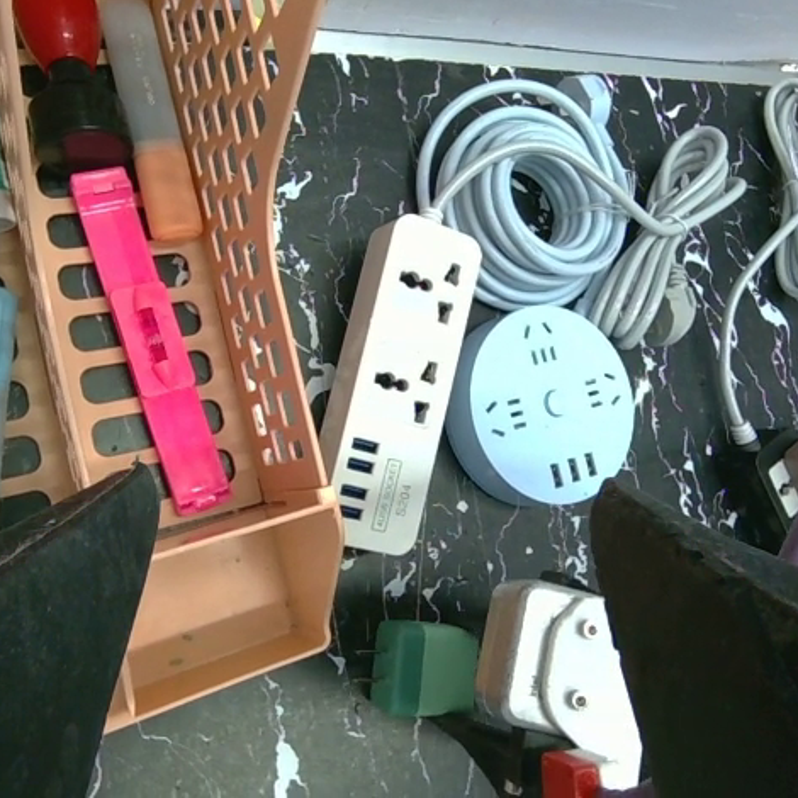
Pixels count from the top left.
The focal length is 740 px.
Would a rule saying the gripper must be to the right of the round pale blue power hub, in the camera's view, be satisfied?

No

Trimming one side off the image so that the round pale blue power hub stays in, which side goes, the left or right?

Left

